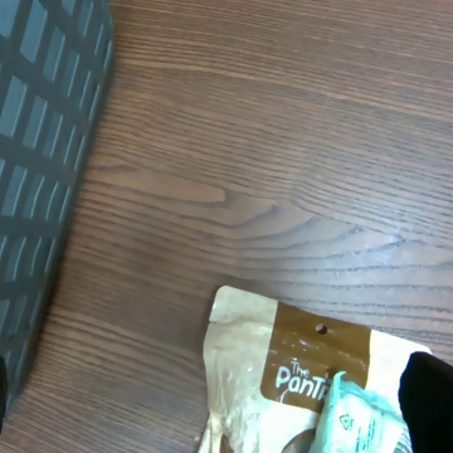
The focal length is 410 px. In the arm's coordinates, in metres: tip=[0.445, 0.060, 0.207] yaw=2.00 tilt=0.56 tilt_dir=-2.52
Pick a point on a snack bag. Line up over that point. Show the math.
Snack bag: pixel (298, 369)
Where the gripper would land: (228, 300)
Error right in the picture ≈ 0.048 m
Error up in the picture ≈ -0.043 m
Picture right, in the arm's axes = (cos(yaw), sin(yaw)) = (cos(2.00), sin(2.00)) = (-0.416, 0.909)
Picture up, in the arm's axes = (-sin(yaw), cos(yaw)) = (-0.909, -0.416)
Move = error right × picture right + error up × picture up = 0.048 × (-0.416, 0.909) + (-0.043) × (-0.909, -0.416) = (0.019, 0.062) m
New position = tip + move = (0.445, 0.060) + (0.019, 0.062) = (0.464, 0.122) m
Length of the move = √(0.019² + 0.062²) = 0.065 m
Lined up before moving (within 0.02 m)? 0.065 ≥ 0.02, so no
